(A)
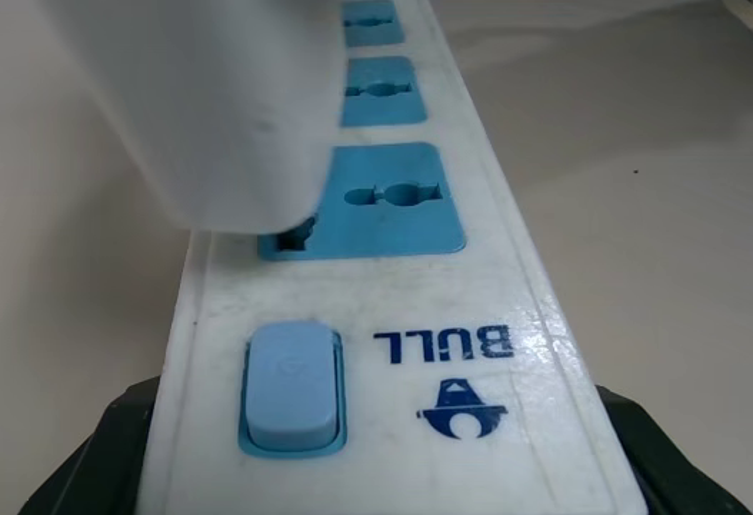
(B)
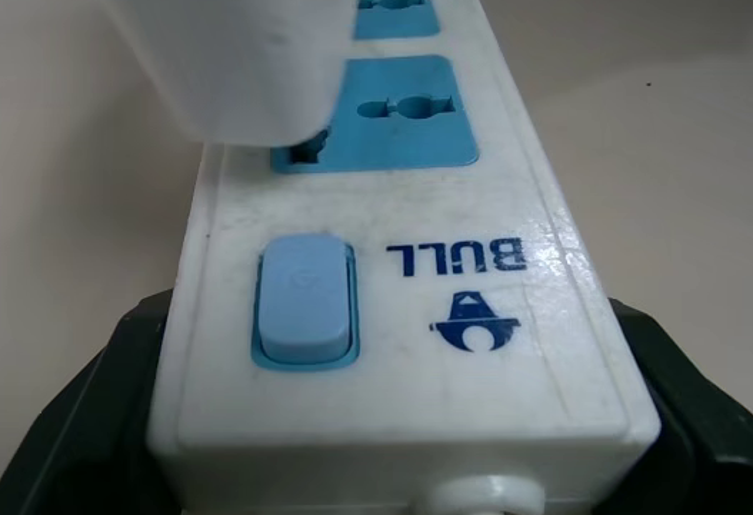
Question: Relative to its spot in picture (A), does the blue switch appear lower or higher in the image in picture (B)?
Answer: higher

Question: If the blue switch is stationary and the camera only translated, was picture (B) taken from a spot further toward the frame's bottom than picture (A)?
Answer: yes

